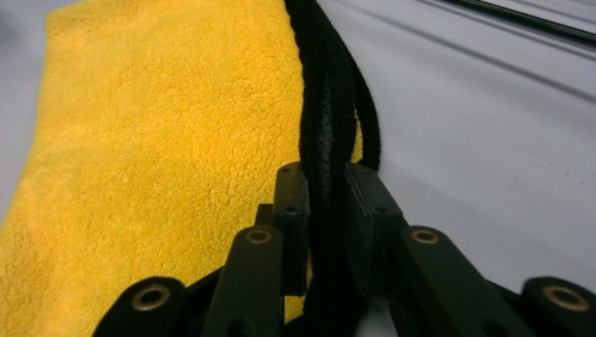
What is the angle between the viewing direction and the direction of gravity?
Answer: approx. 28 degrees
